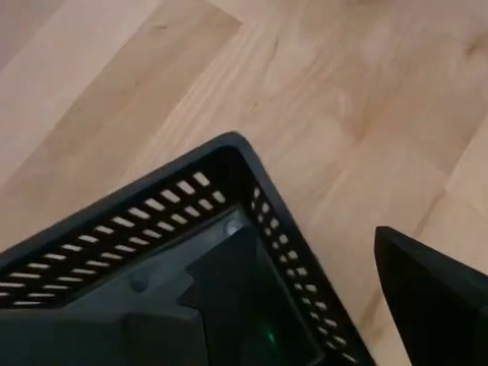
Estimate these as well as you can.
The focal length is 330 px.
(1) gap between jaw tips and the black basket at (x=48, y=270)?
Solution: Approx. 10.3 cm.
